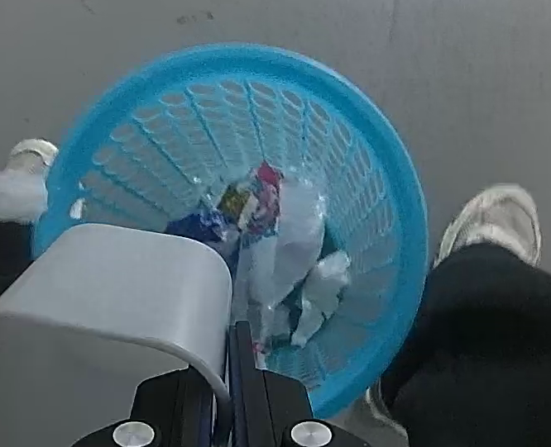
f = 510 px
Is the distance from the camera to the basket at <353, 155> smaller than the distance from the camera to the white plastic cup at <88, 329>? no
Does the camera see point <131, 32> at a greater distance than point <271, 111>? yes
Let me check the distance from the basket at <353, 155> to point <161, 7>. About 0.417 meters apart.
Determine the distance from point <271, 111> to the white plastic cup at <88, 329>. ~0.326 meters
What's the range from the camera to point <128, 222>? About 0.444 meters from the camera.
